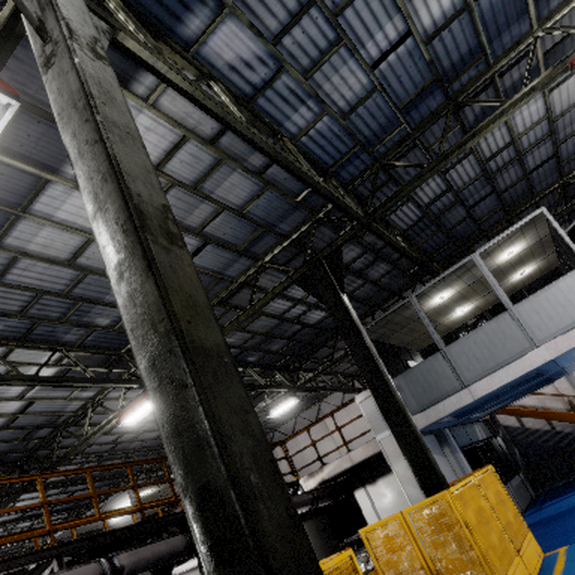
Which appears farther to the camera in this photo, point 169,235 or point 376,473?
point 376,473

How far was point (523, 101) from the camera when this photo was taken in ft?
31.9

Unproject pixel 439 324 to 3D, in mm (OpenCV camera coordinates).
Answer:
(5502, 1400, 17176)

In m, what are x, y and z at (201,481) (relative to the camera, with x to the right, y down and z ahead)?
(-0.46, 1.05, 2.49)

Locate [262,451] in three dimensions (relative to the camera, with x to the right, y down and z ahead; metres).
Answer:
(-0.14, 0.96, 2.68)

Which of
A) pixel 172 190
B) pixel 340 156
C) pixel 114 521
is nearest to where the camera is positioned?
pixel 172 190

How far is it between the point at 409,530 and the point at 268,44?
28.2ft

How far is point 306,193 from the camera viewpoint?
444 inches

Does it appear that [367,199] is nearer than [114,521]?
Yes

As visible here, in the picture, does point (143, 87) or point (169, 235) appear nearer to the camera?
point (169, 235)

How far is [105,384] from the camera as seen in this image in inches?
486

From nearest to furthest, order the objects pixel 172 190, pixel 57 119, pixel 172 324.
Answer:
1. pixel 172 324
2. pixel 57 119
3. pixel 172 190

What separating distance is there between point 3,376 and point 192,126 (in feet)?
22.3

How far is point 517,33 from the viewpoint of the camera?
9913 mm

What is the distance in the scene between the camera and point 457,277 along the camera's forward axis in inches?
547

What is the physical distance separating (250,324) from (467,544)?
9.52 m

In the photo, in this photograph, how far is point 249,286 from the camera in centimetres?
1352

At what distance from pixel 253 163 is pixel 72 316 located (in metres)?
5.65

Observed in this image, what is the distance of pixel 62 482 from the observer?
17746 mm

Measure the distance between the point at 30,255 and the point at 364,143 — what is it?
7.12 m

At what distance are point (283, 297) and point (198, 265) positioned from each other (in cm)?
379

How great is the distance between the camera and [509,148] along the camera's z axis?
1336 cm

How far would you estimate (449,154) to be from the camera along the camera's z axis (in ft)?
34.0
